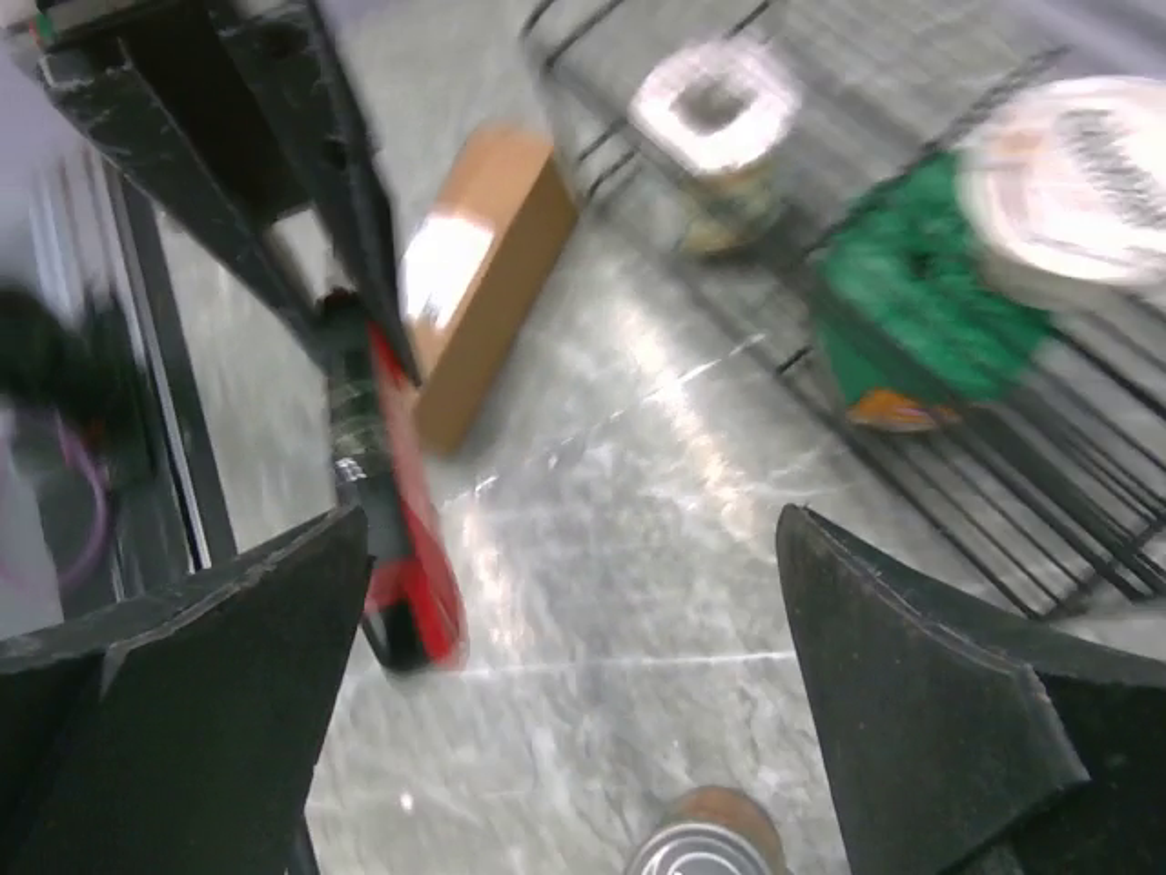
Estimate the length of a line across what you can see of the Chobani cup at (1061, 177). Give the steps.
Real size ≈ 9.4 cm
Endpoints: (1061, 82), (1061, 308)
Size in pixels = 308 - 82 = 226 px
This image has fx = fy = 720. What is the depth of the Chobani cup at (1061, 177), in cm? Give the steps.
Depth = focal length * real size / size in pixels = 720 * 9.4 / 226 = 29.9 cm
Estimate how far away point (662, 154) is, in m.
0.441
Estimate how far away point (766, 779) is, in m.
0.422
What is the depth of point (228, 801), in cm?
9.4
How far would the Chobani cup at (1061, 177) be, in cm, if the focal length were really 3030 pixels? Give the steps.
Depth = focal length * real size / size in pixels = 3030 * 9.4 / 226 = 126.0 cm
